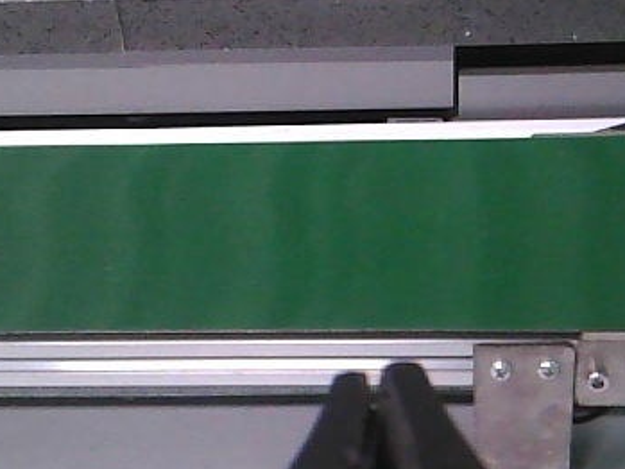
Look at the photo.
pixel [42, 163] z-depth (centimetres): 42.9
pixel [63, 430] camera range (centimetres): 37.8
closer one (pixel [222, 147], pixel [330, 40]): pixel [222, 147]
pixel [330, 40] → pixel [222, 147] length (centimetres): 17.8
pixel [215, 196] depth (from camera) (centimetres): 39.1
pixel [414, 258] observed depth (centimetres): 33.7
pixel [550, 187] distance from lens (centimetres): 37.5
